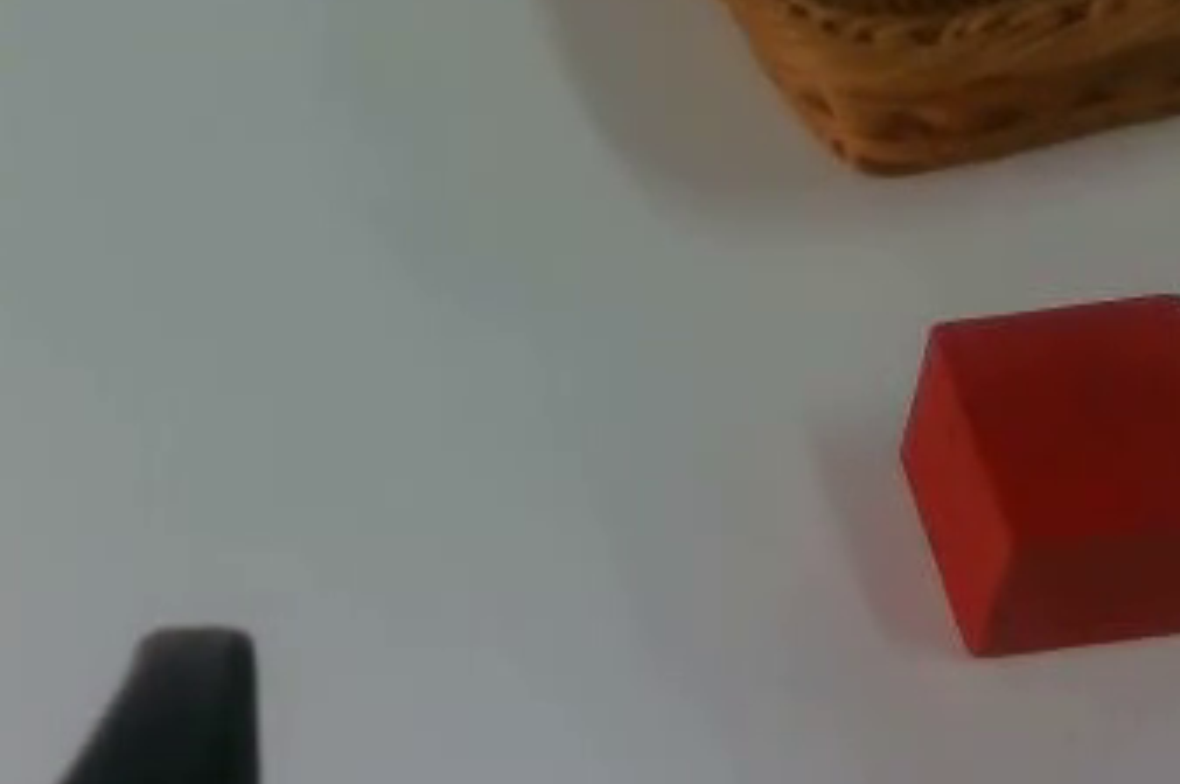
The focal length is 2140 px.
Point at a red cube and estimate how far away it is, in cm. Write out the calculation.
Location: (1083, 470)
Edges: (1066, 309), (1110, 642)
Size in the image = sqrt((1110 - 1066)**2 + (642 - 309)**2) = 336 px
Actual size ~ 6.5 cm
Depth = focal length * actual size / size in the image = 2140 * 6.5 / 336 = 41.4 cm
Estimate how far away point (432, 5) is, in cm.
54.9
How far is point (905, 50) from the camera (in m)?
0.439
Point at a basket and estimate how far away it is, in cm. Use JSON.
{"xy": [1069, 85], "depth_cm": 47.8}
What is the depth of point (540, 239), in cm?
49.8
